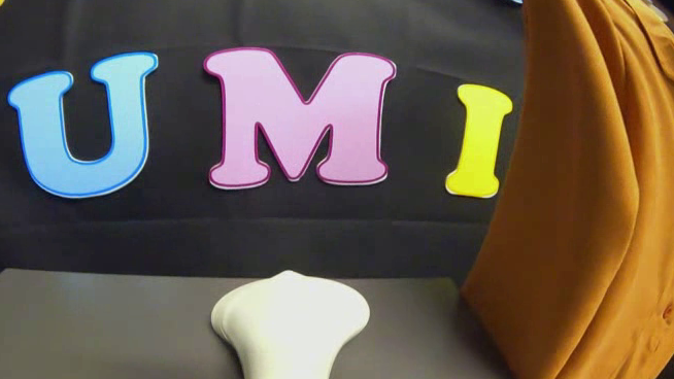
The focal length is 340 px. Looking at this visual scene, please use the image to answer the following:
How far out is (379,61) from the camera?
656 millimetres

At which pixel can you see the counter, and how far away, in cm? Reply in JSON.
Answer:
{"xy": [49, 349], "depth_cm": 16.1}

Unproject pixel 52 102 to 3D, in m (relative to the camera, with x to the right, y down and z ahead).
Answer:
(-0.535, -0.245, 0.474)

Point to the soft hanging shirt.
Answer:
[607,215]

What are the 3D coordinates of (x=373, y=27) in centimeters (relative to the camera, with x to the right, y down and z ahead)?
(8.9, -39.4, 62.8)

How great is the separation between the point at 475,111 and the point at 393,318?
26.62 inches

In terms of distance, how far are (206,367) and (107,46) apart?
2.145 ft

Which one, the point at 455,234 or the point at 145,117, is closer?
the point at 145,117

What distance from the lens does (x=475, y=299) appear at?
26.8cm

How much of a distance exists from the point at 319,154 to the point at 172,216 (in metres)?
0.334

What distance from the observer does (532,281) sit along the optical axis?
19.5cm

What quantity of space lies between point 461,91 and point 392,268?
53.3cm

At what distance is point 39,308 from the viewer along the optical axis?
0.662ft

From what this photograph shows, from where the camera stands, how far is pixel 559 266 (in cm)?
17.1

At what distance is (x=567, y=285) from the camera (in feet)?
0.535

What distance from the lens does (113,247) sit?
0.606 meters

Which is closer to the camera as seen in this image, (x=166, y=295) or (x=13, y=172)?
(x=166, y=295)

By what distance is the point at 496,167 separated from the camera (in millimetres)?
827
